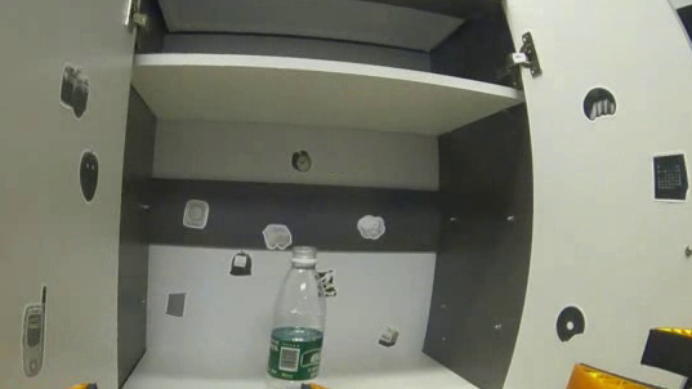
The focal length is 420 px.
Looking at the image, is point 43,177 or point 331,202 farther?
point 331,202

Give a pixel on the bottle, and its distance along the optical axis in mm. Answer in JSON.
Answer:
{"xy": [294, 332], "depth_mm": 427}

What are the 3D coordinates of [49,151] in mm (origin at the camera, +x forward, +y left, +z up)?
(189, 165, 31)

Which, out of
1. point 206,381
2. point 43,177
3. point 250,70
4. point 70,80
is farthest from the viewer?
point 206,381

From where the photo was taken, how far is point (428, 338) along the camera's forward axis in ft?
2.309

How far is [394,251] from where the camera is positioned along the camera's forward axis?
70.9 cm

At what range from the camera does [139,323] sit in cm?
52.1

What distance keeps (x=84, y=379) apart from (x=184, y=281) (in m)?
0.366

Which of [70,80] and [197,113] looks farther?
[197,113]

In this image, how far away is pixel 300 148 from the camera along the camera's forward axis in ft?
2.221

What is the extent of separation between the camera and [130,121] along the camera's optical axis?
0.434 m

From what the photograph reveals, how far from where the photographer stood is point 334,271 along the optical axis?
67.3 cm

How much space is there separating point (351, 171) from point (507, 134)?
27.4cm

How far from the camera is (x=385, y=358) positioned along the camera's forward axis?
684 millimetres

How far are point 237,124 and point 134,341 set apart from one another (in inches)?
16.53

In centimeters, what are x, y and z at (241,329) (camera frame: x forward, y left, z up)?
(61.9, 15.8, -24.8)

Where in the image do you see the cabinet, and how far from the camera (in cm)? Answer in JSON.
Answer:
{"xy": [308, 94], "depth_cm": 52.1}

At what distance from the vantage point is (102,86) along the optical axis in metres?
0.278

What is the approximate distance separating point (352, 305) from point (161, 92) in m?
0.485
